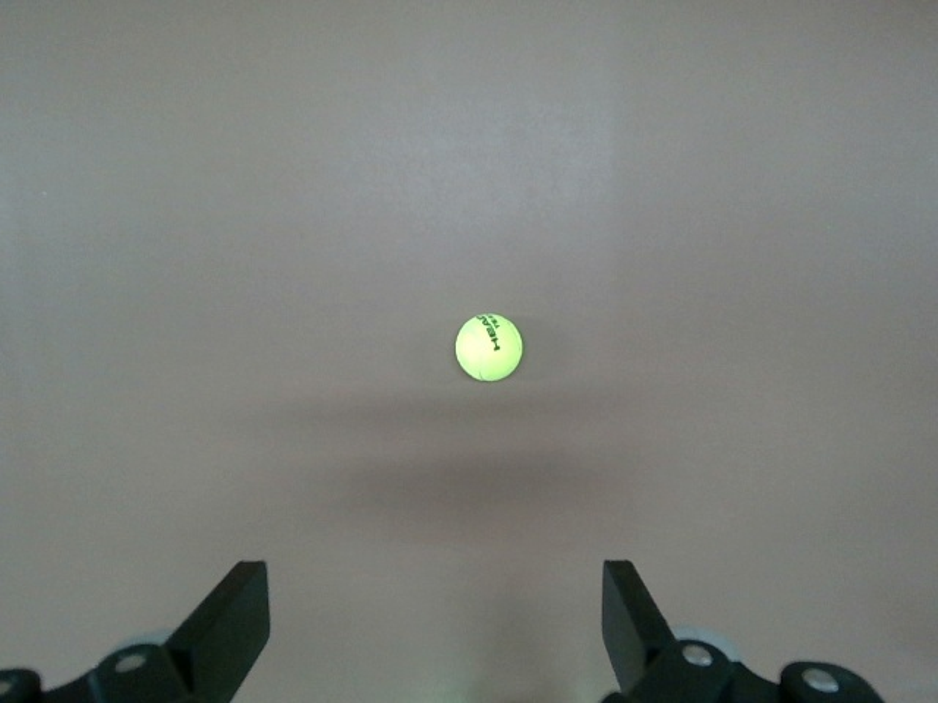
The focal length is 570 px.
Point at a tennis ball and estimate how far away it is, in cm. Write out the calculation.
Location: (490, 337)
Endpoints: (489, 314), (489, 381)
Size in the image = 381 - 314 = 67 px
True size ≈ 6.6 cm
Distance from the camera = focal length × true size / size in the image = 570 × 6.6 / 67 = 56.1 cm
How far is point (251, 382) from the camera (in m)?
0.609
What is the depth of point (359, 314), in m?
0.598
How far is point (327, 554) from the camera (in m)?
0.639
